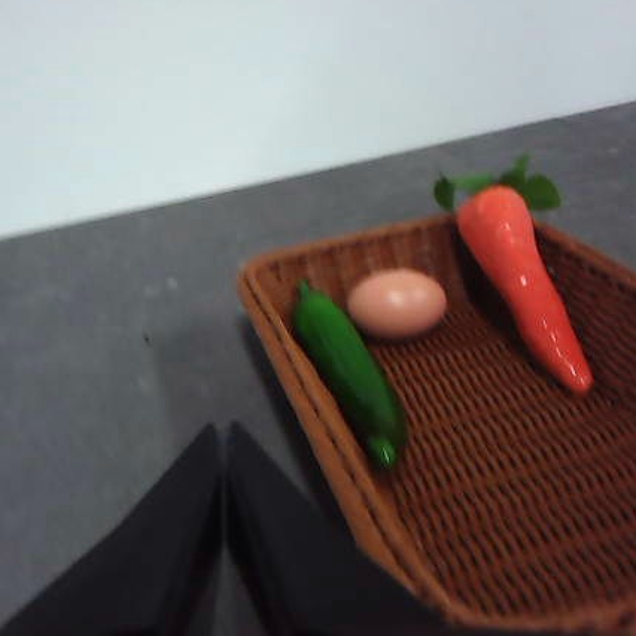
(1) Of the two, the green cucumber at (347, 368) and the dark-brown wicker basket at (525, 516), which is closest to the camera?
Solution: The dark-brown wicker basket.
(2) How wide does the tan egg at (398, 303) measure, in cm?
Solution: Approx. 4.3 centimeters.
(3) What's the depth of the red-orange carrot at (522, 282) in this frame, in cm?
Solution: Approx. 38.9 centimeters.
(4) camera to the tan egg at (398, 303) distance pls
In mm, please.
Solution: Approx. 402 millimeters.
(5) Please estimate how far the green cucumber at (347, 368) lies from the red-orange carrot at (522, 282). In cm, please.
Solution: Approx. 11.8 centimeters.
